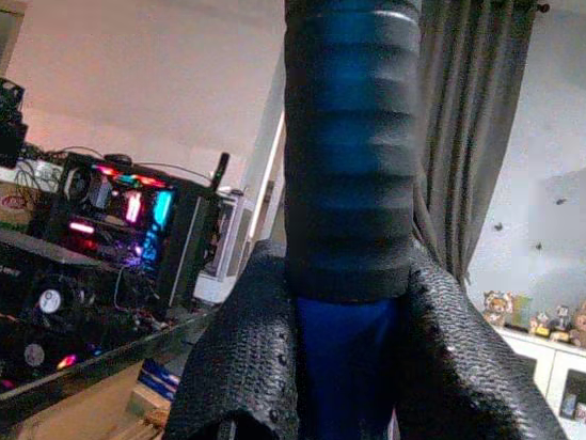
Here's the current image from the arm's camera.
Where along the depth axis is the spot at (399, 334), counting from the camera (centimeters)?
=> That's 7.3 centimeters.
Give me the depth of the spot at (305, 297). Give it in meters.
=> It's about 0.070 meters away.
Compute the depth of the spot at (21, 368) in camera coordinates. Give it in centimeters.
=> 94.4 centimeters, roughly.
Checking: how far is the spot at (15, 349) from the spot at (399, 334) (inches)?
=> Somewhere around 43.2 inches.
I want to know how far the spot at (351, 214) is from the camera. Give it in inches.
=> About 2.6 inches from the camera.
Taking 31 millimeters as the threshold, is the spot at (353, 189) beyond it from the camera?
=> Yep.
